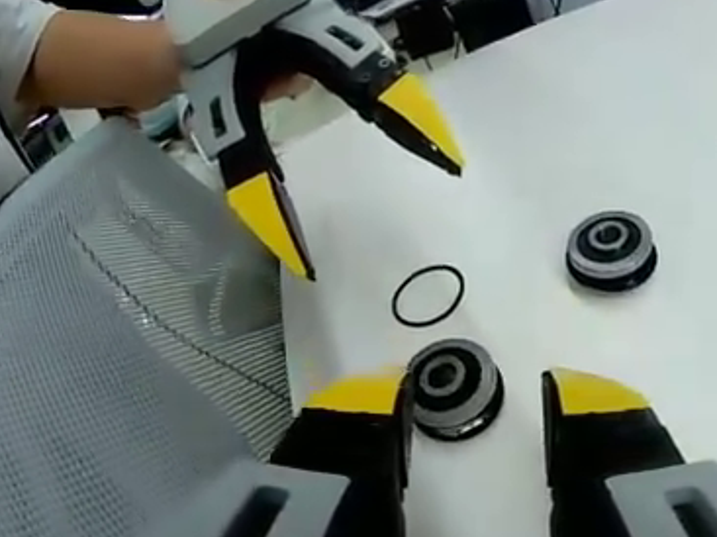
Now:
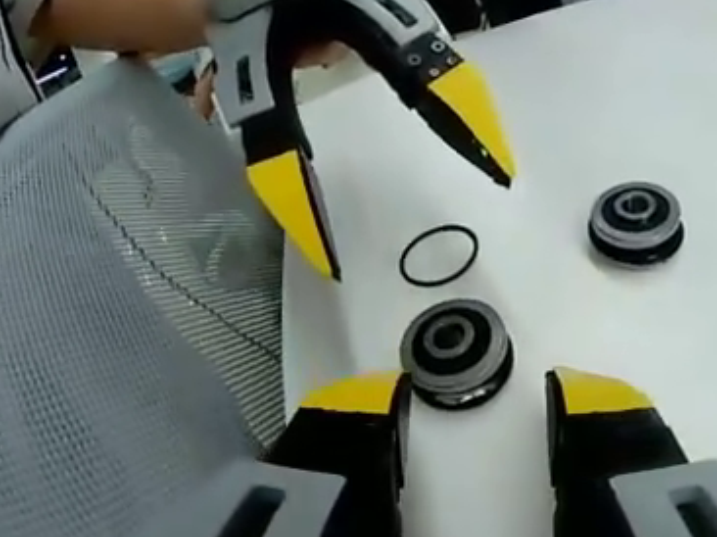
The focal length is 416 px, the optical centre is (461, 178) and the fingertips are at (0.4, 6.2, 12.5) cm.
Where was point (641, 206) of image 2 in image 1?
[614, 236]
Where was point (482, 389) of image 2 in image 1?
[477, 420]
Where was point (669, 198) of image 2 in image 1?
[640, 225]
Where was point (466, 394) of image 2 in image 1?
[462, 426]
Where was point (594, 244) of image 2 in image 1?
[572, 274]
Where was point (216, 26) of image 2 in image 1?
[188, 73]
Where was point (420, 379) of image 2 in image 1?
[419, 413]
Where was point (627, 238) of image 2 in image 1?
[603, 268]
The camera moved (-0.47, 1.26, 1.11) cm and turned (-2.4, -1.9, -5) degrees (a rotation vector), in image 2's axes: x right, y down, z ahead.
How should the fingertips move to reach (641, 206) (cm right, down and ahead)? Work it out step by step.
Same point in image 1: (614, 236)
Lens distortion: small
Without the rotation = (614, 236) rotated by (2.4, 1.9, 5) degrees = (624, 233)
Disparity in y = 233 - 206 = 27 px
Pixels from centre = 233 - 178 = 55 px
Depth = (focal length * move down - pixels from centre * move ahead) / disparity = (416 * 1.26 - 55 * 1.11) / 27 = (524.16 - 61.05) / 27 = 463.11 / 27 = 17.2 cm
Right of the camera: about 7.9 cm
Down from the camera: about 1.2 cm
Offset = (right, down, depth) - fingertips = (7.9, 1.2, 17.2) - (0.4, 6.2, 12.5) = (7.5, -5.0, 4.7) cm
Between the fingers? no
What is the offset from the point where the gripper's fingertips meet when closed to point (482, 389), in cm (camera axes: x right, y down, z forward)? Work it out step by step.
Same point in image 1: (477, 420)
Lens distortion: too large to triangulate
Estimated depth: about 13.4 cm
Right of the camera: about 0.8 cm
Down from the camera: about 7.5 cm
Offset = (right, down, depth) - fingertips = (0.8, 7.5, 13.4) - (0.4, 6.2, 12.5) = (0.4, 1.3, 0.9) cm
Between the fingers? maybe
